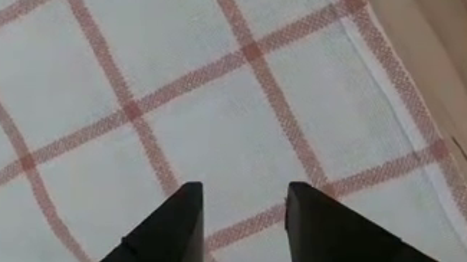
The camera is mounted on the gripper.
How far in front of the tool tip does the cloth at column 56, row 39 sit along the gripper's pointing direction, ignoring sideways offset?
Approx. 11 cm.

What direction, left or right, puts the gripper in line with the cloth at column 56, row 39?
Left!

